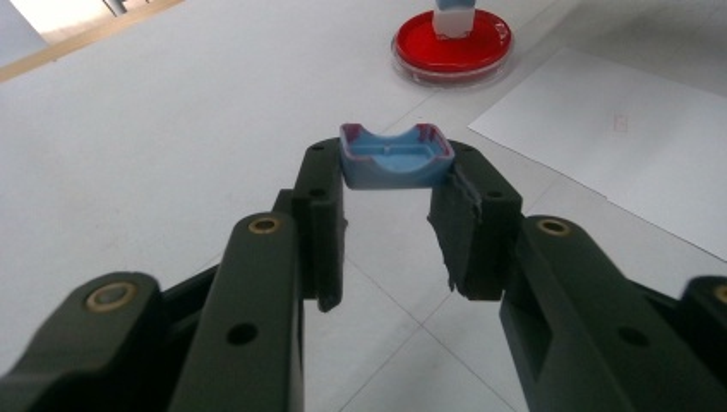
1. Find the distance between the spot at pixel (x=695, y=345) and the camera.
2.4 inches
2. Tell me how far into the scene the spot at pixel (x=316, y=289) sits, measured from the camera.
3.5 inches
3. please estimate depth for the spot at pixel (x=676, y=181)
6.9 inches
4. Check if the spot at pixel (x=448, y=69) is closer to camera than the spot at pixel (x=616, y=208).
no
5. Note to self: check how much farther the spot at pixel (x=628, y=186) is from the camera than the spot at pixel (x=472, y=194).
3.5 inches
6. how far is it the spot at pixel (x=472, y=194) to the spot at pixel (x=616, y=208)
4.8 inches
